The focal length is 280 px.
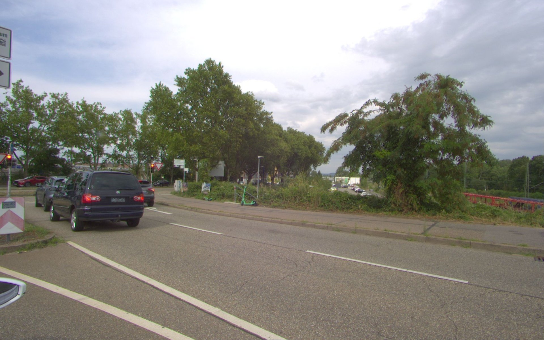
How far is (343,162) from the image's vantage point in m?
13.6

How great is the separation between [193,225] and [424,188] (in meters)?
8.96

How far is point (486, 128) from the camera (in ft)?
32.9

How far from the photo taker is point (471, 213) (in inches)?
420

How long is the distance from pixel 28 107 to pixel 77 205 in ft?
148

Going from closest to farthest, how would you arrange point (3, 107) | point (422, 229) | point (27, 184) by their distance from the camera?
point (422, 229), point (27, 184), point (3, 107)

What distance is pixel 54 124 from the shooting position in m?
42.6

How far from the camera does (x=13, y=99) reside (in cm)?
4262

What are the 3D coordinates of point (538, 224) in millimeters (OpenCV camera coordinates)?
(8589, 1537, 8990)

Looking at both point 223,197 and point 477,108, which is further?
point 223,197

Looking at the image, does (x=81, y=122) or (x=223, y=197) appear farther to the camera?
(x=81, y=122)

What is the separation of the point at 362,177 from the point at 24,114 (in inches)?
1830

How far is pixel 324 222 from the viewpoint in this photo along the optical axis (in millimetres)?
10184

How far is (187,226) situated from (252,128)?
38.9 metres

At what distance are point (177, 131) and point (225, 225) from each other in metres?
42.1

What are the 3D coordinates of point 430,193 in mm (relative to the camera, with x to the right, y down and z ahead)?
(6997, 770, 12338)

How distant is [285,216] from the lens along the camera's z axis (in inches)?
468

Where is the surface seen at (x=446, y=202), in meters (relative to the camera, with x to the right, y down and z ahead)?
(7.50, 1.12, 11.98)

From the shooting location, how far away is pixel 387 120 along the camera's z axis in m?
10.8

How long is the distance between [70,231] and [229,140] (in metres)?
40.6

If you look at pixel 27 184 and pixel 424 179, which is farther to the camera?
pixel 27 184

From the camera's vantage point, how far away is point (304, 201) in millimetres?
15202

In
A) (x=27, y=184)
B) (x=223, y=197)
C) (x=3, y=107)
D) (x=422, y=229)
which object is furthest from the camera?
(x=3, y=107)
